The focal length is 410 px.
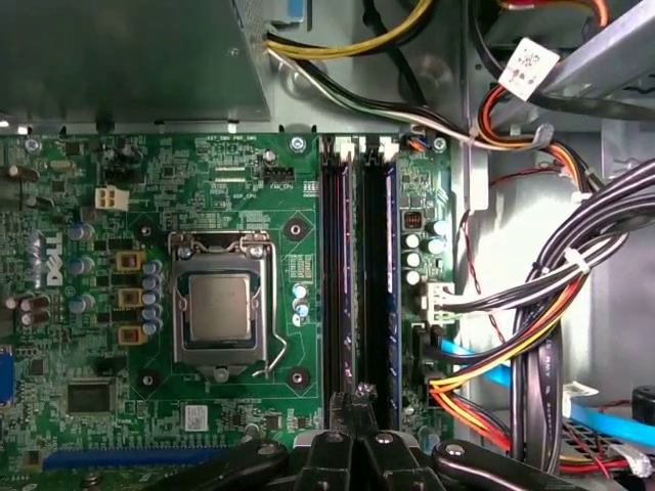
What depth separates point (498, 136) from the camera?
0.629 feet

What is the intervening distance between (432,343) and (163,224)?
14.5 cm

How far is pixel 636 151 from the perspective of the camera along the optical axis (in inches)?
6.57

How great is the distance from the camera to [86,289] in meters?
0.20

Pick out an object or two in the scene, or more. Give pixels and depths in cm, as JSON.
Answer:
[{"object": "motherboard", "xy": [91, 307], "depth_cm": 20.2}, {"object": "processor socket", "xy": [220, 313], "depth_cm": 19.9}]

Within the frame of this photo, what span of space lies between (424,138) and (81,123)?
0.589 ft

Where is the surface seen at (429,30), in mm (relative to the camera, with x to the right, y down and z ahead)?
(56, -121, 220)

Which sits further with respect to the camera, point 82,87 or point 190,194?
point 190,194

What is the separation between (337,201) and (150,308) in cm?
10.6

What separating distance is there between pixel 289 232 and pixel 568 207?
15.9cm

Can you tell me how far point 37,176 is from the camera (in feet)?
0.66

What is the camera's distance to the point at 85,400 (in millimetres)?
200

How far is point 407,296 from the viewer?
20.2cm

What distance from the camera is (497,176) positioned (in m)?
0.22

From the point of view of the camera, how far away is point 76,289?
0.20 meters

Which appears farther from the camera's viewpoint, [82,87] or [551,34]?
[551,34]

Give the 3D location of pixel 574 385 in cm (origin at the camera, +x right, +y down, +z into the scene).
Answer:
(10.4, 5.6, 16.8)
